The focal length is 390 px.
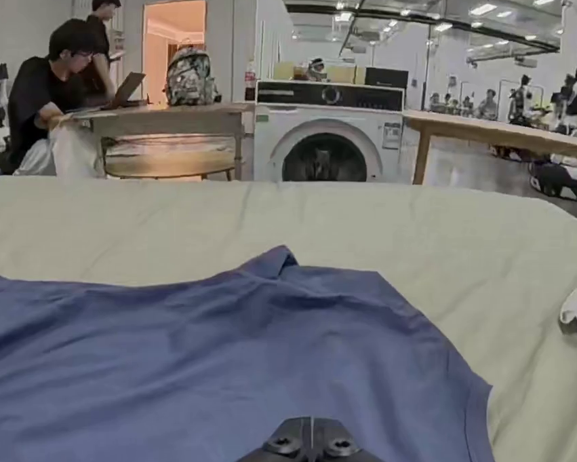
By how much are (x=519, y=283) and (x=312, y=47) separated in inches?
334.61

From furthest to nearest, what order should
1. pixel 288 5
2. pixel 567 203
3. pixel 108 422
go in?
1. pixel 288 5
2. pixel 567 203
3. pixel 108 422

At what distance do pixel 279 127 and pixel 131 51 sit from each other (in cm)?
604.6

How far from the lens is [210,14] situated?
19.213 ft

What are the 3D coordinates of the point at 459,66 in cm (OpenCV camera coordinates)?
(351.7, -348.5, 711.3)

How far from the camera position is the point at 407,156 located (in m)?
1.584

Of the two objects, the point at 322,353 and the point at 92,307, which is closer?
the point at 322,353

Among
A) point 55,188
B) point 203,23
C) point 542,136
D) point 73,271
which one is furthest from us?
point 203,23

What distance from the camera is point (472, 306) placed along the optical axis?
445 millimetres

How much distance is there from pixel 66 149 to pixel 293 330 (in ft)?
5.486

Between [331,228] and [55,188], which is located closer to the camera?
[331,228]

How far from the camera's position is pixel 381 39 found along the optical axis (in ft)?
24.516

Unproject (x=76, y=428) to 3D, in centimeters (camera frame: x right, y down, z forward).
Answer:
(-18.1, 16.2, 26.6)

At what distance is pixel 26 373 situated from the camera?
1.031 ft

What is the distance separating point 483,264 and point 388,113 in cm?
105.2

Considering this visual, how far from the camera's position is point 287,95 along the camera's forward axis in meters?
1.477

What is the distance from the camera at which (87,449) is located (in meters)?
0.250

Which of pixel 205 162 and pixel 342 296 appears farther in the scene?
pixel 205 162

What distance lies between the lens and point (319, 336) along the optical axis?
0.381 meters

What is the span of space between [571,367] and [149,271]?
1.784 feet

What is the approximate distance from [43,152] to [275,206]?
1.495 meters

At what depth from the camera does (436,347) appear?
0.360m

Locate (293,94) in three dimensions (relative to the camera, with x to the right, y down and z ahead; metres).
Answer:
(0.015, -0.541, 1.473)
